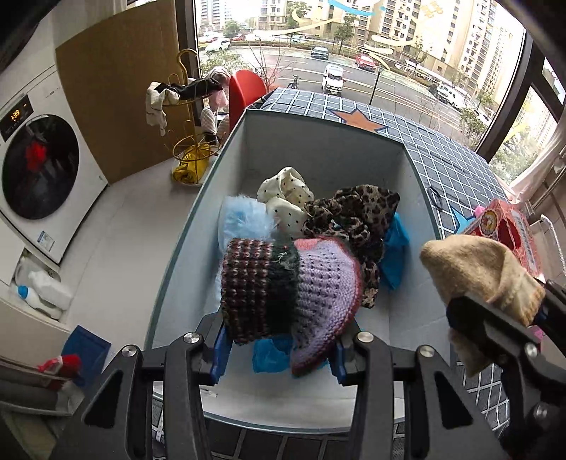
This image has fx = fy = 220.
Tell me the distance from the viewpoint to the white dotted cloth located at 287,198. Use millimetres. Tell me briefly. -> Around 222 mm.
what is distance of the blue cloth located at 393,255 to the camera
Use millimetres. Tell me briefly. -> 197 mm, roughly.
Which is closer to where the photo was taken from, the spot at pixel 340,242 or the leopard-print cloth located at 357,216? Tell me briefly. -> The closer one is the spot at pixel 340,242.
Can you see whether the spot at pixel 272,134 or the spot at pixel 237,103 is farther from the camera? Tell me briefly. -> the spot at pixel 237,103
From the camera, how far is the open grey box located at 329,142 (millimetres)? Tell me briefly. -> Around 240 mm.
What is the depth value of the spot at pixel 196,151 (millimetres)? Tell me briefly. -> 974 mm, roughly.
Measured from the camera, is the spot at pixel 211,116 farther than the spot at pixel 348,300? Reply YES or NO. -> YES
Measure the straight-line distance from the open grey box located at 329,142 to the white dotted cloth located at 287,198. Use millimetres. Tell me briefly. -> That's roughly 95 mm.
